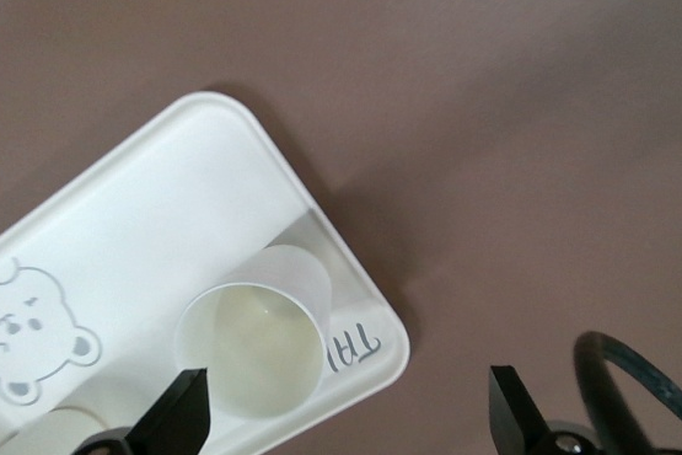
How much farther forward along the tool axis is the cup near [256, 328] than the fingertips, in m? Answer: 0.13 m.
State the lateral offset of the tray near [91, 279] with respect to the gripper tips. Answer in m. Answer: For the tray: 0.18 m left.
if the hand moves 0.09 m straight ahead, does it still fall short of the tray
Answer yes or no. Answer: yes
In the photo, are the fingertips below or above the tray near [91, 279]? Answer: The fingertips appear below the tray near [91, 279] in the photo.
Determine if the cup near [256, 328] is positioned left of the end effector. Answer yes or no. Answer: yes
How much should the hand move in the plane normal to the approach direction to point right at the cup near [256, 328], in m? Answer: Move 0.07 m left and 0.04 m down.
